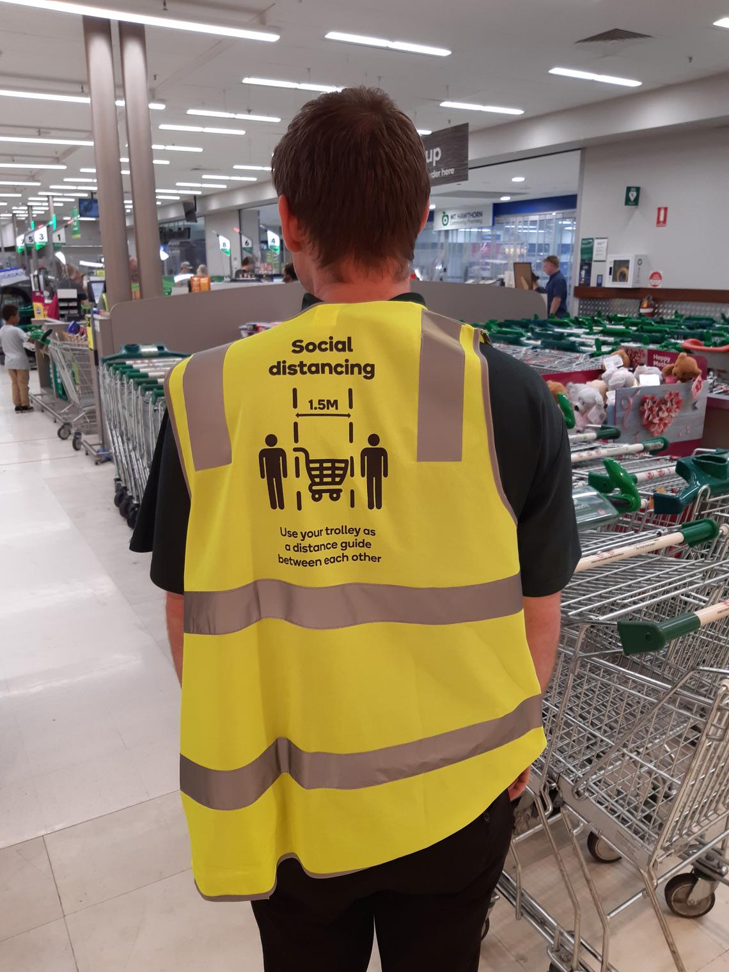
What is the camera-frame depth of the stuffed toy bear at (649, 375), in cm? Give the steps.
Opposite edges: (633, 374), (662, 374)
True span across the line of sight ~ 16.7 cm
Apparent span = 662 - 633 = 29 px
Focal length ~ 750 px
Distance from the camera = focal length * true span / apparent span = 750 * 16.7 / 29 = 431.9 cm
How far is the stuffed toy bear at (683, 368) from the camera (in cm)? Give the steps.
Opposite edges: (662, 371), (701, 371)
True span across the line of sight ~ 20.8 cm
Apparent span = 701 - 662 = 39 px
Distance from the camera = focal length * true span / apparent span = 750 * 20.8 / 39 = 400.0 cm
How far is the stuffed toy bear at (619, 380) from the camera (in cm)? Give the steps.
Opposite edges: (605, 382), (634, 375)
True span across the line of sight ~ 16.6 cm
Apparent span = sqrt((634 - 605)**2 + (382 - 375)**2) = 30 px
Distance from the camera = focal length * true span / apparent span = 750 * 16.6 / 30 = 415.0 cm
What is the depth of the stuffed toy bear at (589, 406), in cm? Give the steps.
Opposite edges: (583, 383), (583, 429)
True span across the line of sight ~ 23.1 cm
Apparent span = 429 - 383 = 46 px
Distance from the camera = focal length * true span / apparent span = 750 * 23.1 / 46 = 376.6 cm
